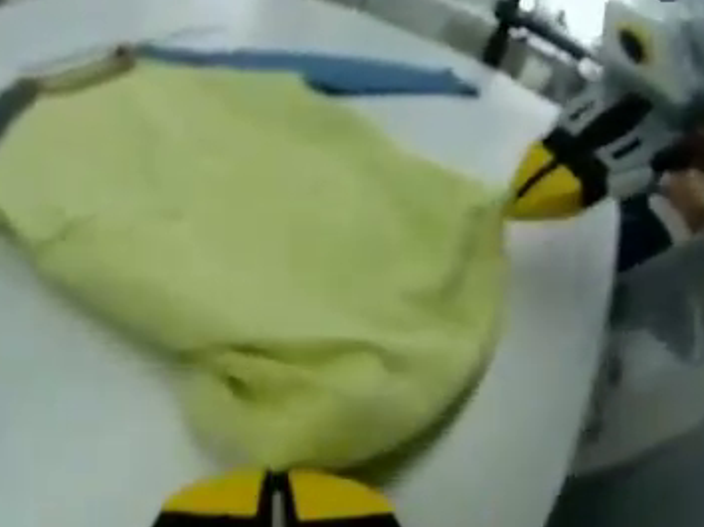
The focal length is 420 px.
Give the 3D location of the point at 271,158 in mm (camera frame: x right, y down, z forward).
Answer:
(-53, -73, 280)

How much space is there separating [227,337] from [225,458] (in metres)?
0.047

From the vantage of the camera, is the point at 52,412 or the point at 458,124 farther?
the point at 458,124

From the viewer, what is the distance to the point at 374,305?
201 millimetres

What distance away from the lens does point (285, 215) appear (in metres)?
0.237

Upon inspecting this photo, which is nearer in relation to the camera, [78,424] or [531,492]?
[78,424]

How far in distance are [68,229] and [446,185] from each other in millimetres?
242

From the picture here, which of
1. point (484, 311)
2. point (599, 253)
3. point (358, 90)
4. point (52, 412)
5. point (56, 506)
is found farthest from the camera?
point (358, 90)

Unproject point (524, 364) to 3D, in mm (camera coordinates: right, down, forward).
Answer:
(98, 54, 219)

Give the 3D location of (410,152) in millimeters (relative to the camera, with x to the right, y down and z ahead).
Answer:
(53, -96, 356)

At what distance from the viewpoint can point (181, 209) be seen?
0.708 ft

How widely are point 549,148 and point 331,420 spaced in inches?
8.40

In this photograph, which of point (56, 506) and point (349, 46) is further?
point (349, 46)

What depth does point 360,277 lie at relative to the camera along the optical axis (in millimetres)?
214

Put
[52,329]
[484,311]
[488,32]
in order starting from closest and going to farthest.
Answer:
[52,329]
[484,311]
[488,32]

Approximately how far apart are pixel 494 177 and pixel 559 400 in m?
0.223

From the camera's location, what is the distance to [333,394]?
13.7cm

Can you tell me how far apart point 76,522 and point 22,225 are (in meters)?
0.150

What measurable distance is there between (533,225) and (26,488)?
1.216 ft

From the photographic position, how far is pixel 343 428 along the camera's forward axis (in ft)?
0.434

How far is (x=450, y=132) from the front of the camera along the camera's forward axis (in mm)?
419

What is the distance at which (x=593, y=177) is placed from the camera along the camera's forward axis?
0.723 feet

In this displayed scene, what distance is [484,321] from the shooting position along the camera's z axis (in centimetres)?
21.8
